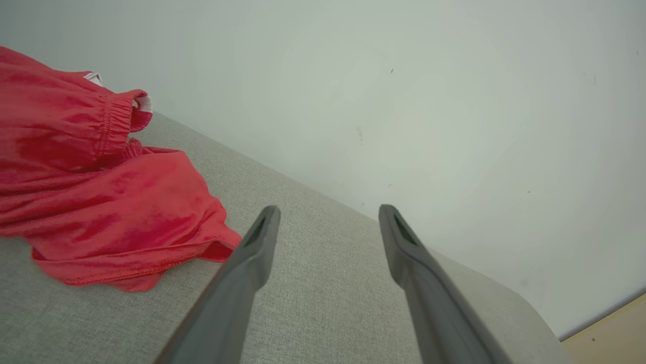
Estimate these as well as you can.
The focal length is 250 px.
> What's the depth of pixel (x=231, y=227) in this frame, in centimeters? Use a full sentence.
Pixel (x=231, y=227) lies at roughly 25 centimeters from the camera.
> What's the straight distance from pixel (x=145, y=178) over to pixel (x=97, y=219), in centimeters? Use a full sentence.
The vector from pixel (x=145, y=178) to pixel (x=97, y=219) has a length of 5 centimeters.
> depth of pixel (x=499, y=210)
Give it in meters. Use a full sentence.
From the viewpoint of this photo, pixel (x=499, y=210) is 0.75 meters away.
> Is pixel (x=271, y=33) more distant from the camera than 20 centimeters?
Yes
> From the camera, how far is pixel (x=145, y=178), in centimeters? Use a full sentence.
The estimated depth of pixel (x=145, y=178) from the camera is 19 centimeters.
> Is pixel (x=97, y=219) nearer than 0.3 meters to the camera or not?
Yes
